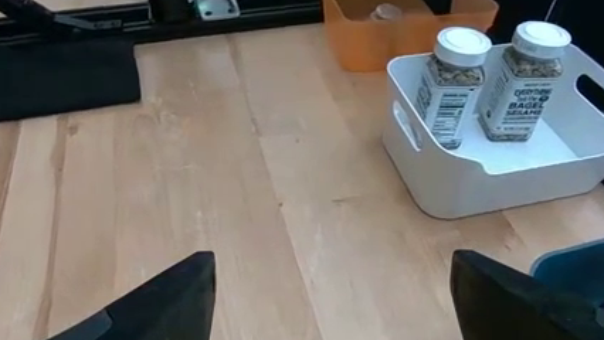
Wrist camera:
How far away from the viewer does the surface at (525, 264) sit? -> 36.7 cm
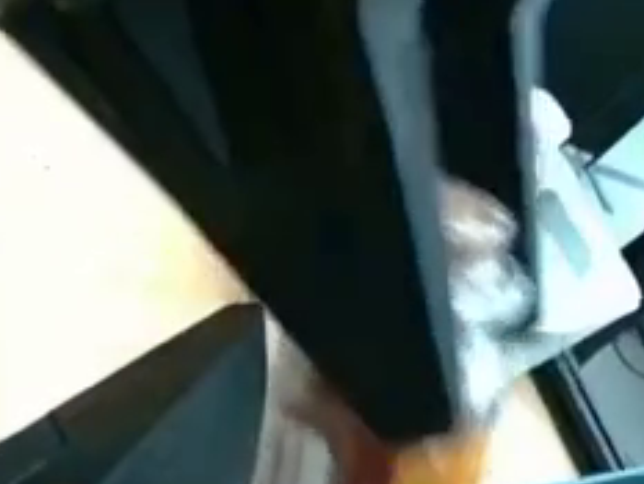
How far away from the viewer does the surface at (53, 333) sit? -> 33.2 cm
